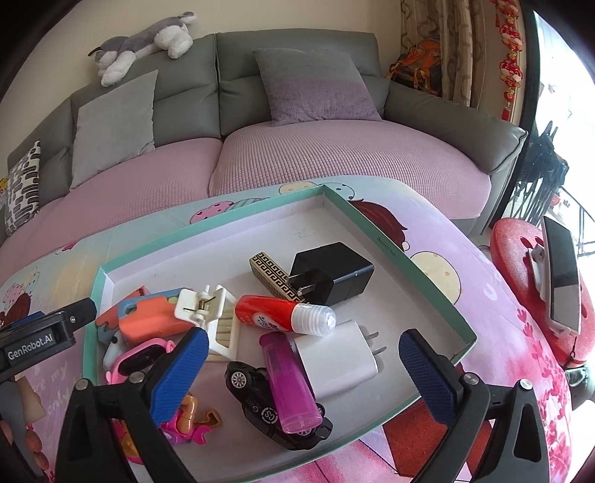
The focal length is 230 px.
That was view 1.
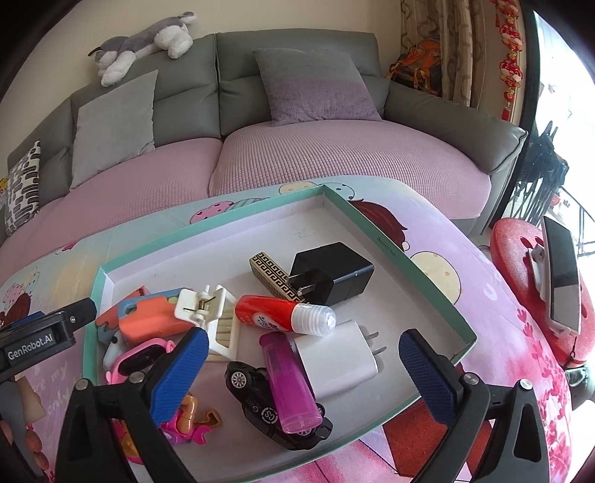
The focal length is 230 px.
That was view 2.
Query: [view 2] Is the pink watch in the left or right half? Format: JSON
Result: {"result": "left"}
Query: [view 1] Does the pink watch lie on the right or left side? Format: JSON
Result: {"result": "left"}
